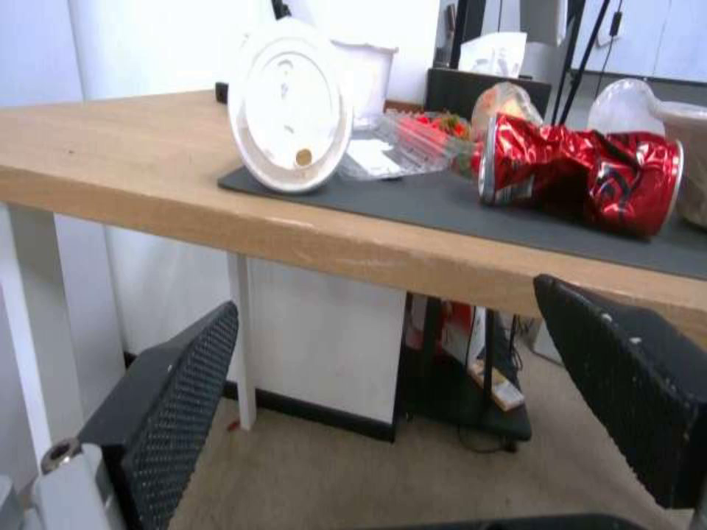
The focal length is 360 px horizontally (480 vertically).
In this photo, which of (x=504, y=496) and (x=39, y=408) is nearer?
(x=39, y=408)

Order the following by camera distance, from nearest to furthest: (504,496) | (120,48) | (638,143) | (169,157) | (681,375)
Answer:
(681,375) → (638,143) → (169,157) → (120,48) → (504,496)

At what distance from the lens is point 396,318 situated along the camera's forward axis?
958 mm

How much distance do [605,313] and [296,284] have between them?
3.005 feet

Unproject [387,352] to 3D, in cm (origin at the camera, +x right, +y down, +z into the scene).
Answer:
(8.5, 16.1, 99.5)

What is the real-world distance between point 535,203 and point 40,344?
21.33 inches

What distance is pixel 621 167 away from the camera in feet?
0.794

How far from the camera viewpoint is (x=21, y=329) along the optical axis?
1.326ft

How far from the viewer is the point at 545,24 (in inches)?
46.68

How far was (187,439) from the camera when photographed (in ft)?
0.286

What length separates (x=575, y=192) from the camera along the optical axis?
0.871 feet

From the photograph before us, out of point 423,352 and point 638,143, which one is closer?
point 638,143

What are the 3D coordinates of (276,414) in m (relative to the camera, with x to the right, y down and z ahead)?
(-0.249, 0.324, 1.114)

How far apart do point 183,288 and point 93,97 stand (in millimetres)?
435

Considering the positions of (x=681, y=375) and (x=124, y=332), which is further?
(x=124, y=332)

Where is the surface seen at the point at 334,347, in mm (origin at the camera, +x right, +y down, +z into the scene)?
(-63, 154, 1018)

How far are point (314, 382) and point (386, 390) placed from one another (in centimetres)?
21.2

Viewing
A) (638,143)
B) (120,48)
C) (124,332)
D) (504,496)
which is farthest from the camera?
(124,332)

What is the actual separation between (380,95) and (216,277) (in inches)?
27.82

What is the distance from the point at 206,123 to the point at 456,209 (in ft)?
1.143

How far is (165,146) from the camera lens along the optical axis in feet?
1.105

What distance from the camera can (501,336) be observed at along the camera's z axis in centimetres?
141.8

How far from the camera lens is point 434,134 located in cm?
34.4
